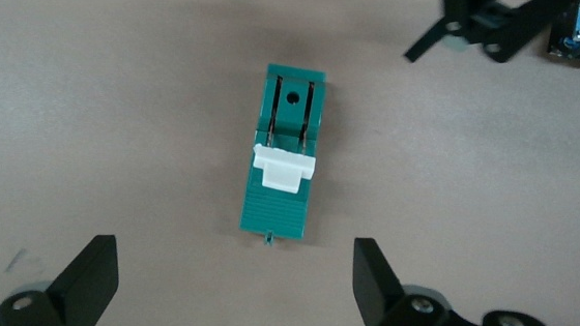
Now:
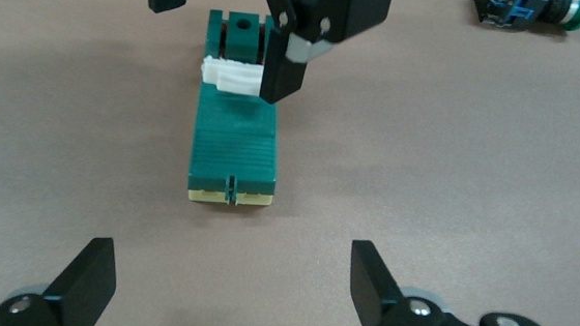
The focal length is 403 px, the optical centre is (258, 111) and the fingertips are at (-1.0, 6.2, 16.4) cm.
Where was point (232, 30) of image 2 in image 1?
[282, 104]
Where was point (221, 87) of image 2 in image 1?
[266, 175]
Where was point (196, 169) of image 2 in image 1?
[244, 222]
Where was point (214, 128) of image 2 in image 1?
[260, 193]
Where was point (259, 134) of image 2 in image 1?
[294, 199]
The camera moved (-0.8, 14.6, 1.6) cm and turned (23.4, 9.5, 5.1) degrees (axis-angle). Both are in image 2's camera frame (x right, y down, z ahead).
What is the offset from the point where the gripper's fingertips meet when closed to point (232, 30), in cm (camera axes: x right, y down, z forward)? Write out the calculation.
Match in image 1: (282, 104)
Lens distortion: small
Corrected for the turn = (282, 104) rotated by (-23.4, -9.5, -5.1) degrees = (220, 278)
Disparity in y = 278 - 30 = 248 px
Pixels from centre = 278 - 111 = 167 px
Depth = (focal length * move down - pixels from centre * move ahead) / disparity = (403 * 14.6 - 167 * 1.6) / 248 = (5883.8 - 267.2) / 248 = 5616.6 / 248 = 22.6 cm
Right of the camera = (x - centre x) * depth / focal length = (232 - 258) * 22.6 / 403 = -1.5 cm
Down from the camera = (y - centre y) * depth / focal length = (30 - 111) * 22.6 / 403 = -4.5 cm
Offset = (right, down, depth) - fingertips = (-1.5, -4.5, 22.6) - (-1.0, 6.2, 16.4) = (-0.5, -10.7, 6.2) cm
Would closing now pinch that exact spot? no
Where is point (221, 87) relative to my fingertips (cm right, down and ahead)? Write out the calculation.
Match in image 1: (266, 175)
Lens distortion: small
Corrected for the turn = (266, 175) rotated by (-23.4, -9.5, -5.1) degrees = (209, 371)
Disparity in y = 371 - 87 = 284 px
Pixels from centre = 371 - 111 = 260 px
Depth = (focal length * move down - pixels from centre * move ahead) / disparity = (403 * 14.6 - 260 * 1.6) / 284 = (5883.8 - 416) / 284 = 5467.8 / 284 = 19.3 cm
Right of the camera = (x - centre x) * depth / focal length = (221 - 258) * 19.3 / 403 = -1.8 cm
Down from the camera = (y - centre y) * depth / focal length = (87 - 111) * 19.3 / 403 = -1.1 cm
Offset = (right, down, depth) - fingertips = (-1.8, -1.1, 19.3) - (-1.0, 6.2, 16.4) = (-0.8, -7.3, 2.9) cm
Would closing now pinch that exact spot? no
